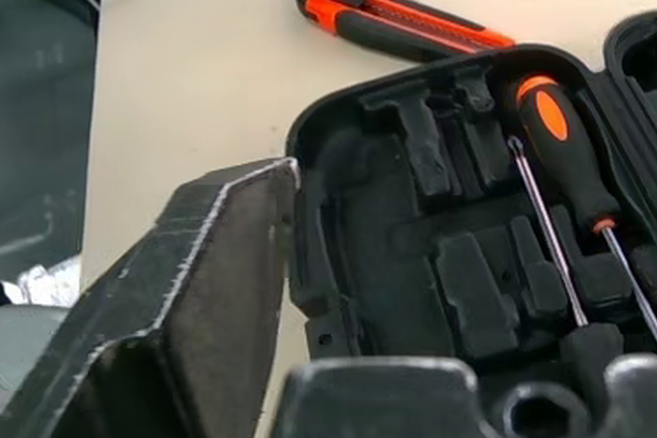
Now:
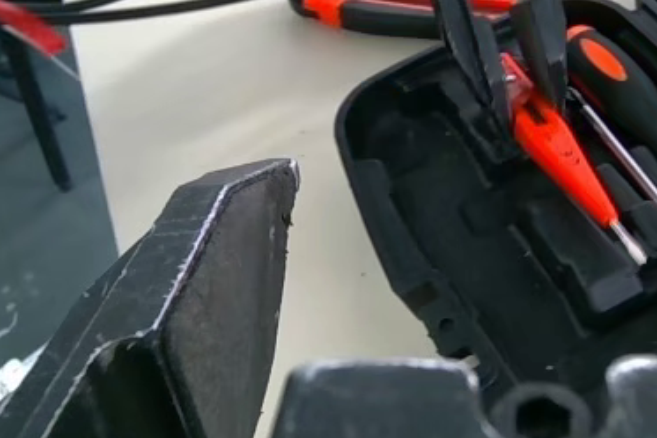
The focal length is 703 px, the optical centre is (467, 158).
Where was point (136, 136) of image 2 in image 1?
[131, 102]
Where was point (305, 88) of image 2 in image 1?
[288, 87]
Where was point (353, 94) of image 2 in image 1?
[318, 103]
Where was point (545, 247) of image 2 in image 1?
[441, 285]
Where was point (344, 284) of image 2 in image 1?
hidden
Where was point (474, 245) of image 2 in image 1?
[388, 268]
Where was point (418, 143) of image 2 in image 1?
[367, 161]
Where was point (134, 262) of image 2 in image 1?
on the gripper
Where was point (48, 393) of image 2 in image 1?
on the gripper
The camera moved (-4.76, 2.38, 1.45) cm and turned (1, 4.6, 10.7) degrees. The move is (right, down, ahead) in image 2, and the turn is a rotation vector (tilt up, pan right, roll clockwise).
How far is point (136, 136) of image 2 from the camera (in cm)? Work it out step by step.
Same point in image 1: (131, 102)
Lens distortion: small
With the camera's turn undone = (131, 102) rotated by (-1, -4.6, -10.7) degrees = (56, 184)
Parallax in x = 56 - 136 = -80 px
Pixels from centre = 56 - 467 = -411 px
Depth = (focal length * move right - pixels from centre * move ahead) / parallax = (703 * (-4.76) - (-411) * 1.45) / (-80) = (-3346.28 - (-595.95)) / (-80) = -2750.33 / (-80) = 34.4 cm
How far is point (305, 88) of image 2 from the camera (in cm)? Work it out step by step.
Same point in image 1: (288, 87)
Lens distortion: small
With the camera's turn undone = (288, 87) rotated by (-1, -4.6, -10.7) degrees = (218, 138)
Parallax in x = 218 - 305 = -87 px
Pixels from centre = 218 - 467 = -249 px
Depth = (focal length * move right - pixels from centre * move ahead) / parallax = (703 * (-4.76) - (-249) * 1.45) / (-87) = (-3346.28 - (-361.05)) / (-87) = -2985.23 / (-87) = 34.3 cm
